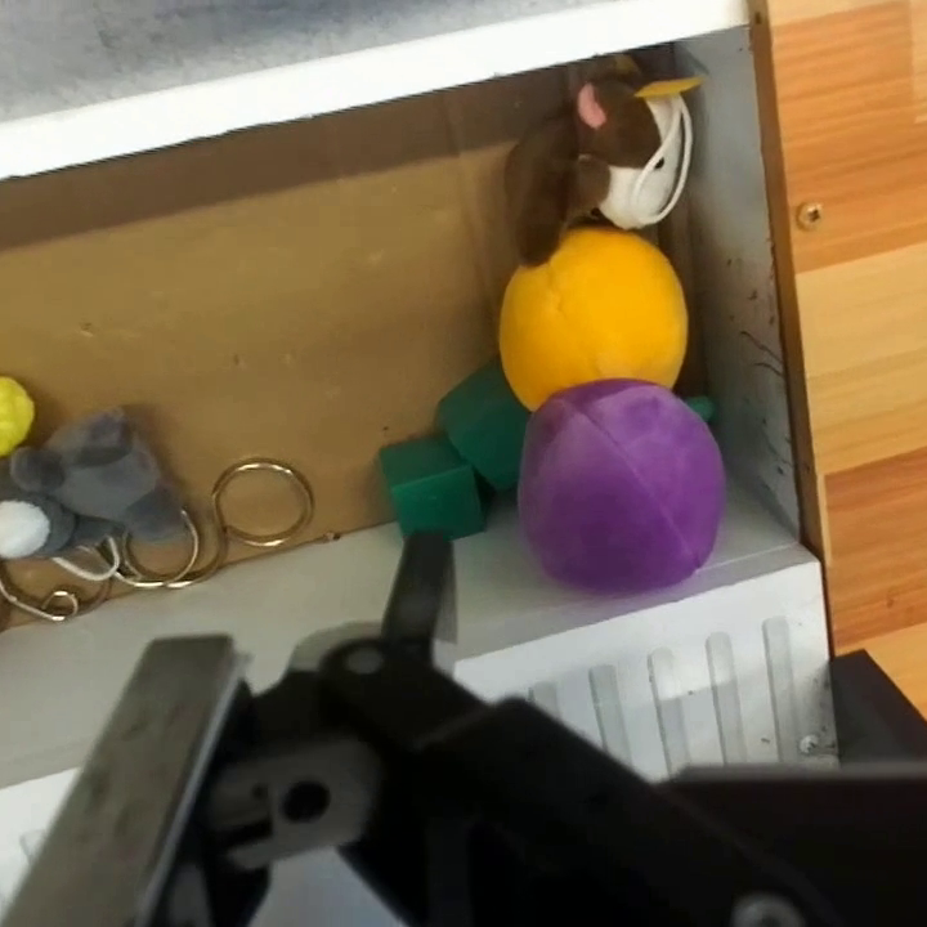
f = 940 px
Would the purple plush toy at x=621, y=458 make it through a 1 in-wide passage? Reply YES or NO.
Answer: NO
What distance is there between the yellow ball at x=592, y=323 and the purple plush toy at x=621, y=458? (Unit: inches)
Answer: That's roughly 2.0 in.
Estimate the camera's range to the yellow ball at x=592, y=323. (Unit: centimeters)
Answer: Estimated at 30.0 cm.
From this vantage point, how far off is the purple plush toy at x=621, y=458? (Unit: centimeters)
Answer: Looks like 27.4 cm.
